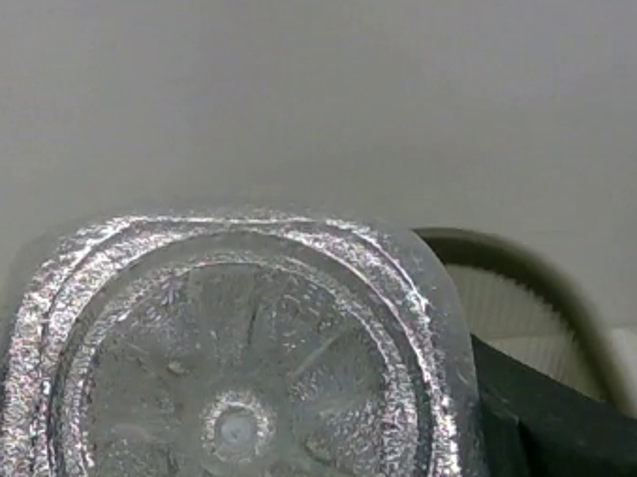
depth to the spot at pixel (149, 260) = 0.095 m.
depth to the spot at pixel (218, 361) = 0.094 m.
depth to the spot at pixel (621, 168) = 0.567 m.
depth to the spot at pixel (438, 425) = 0.094 m.
depth to the spot at pixel (376, 44) = 0.475 m.
